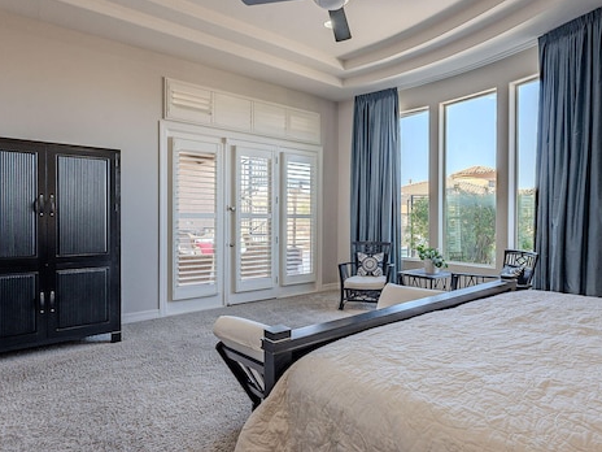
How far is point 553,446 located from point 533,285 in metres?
3.55

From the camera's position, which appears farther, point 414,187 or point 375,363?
point 414,187

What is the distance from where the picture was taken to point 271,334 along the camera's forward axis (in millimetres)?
1458

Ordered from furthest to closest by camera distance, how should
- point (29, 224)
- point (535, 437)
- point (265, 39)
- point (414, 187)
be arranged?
point (414, 187), point (265, 39), point (29, 224), point (535, 437)

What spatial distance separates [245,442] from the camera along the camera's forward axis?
1386 mm

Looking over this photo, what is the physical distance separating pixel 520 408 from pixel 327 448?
57 centimetres

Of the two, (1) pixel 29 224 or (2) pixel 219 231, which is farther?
(2) pixel 219 231

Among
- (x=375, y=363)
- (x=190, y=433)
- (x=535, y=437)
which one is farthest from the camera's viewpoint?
(x=190, y=433)

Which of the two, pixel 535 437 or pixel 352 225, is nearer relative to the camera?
pixel 535 437

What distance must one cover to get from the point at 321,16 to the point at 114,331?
382 cm

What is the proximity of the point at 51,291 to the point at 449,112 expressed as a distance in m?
4.95

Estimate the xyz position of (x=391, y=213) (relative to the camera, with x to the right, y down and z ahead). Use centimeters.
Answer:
(135, -18, 566)

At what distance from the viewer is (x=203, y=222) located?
5.09 metres

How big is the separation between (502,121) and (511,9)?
1239mm

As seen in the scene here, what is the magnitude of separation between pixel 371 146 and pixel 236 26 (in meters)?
2.53

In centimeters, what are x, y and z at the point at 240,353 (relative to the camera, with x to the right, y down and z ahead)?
(-27, 59, 184)

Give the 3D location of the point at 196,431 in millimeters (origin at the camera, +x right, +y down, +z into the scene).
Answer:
(-569, 1145, 2255)

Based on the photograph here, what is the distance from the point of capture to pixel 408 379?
1138 millimetres

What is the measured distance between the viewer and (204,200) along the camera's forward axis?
16.8 feet

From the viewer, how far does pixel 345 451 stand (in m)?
1.11

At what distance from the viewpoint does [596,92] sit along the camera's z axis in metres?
3.30

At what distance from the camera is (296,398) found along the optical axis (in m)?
1.31

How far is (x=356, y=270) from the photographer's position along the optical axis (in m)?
5.63
